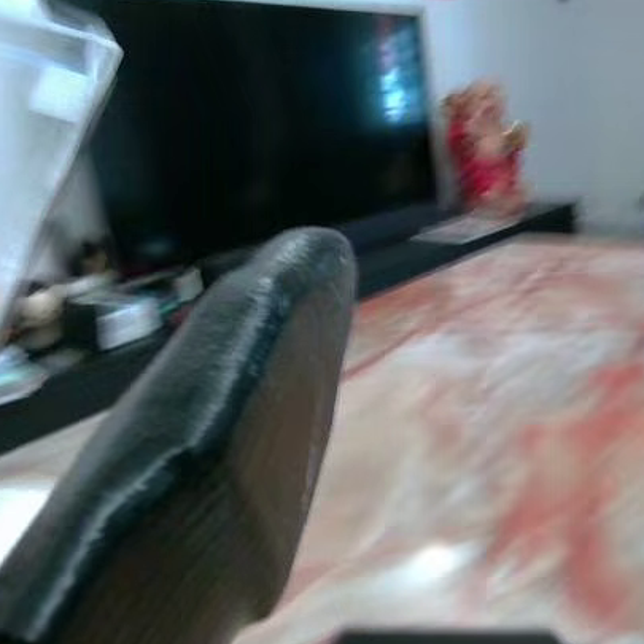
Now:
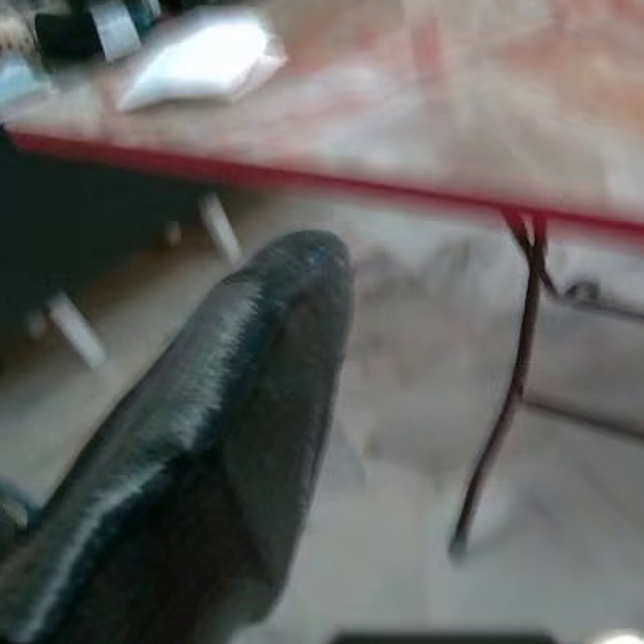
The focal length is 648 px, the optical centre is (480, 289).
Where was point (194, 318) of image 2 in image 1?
on the gripper
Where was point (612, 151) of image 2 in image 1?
out of view
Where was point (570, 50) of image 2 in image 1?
out of view
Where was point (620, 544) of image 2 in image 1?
out of view
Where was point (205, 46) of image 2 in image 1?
[19, 512]
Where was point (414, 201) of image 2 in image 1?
out of view
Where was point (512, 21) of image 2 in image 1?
[428, 531]
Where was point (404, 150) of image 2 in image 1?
out of view
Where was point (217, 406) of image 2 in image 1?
on the gripper
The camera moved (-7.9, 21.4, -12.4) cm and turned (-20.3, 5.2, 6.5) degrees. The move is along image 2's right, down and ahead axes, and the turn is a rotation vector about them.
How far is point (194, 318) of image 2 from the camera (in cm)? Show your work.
Same point in image 1: it moves with the camera, so can't triangulate
Depth ≈ 7.0 cm
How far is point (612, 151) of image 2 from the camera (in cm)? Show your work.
Same point in image 1: out of view, so can't triangulate
Depth ≈ 31.9 cm
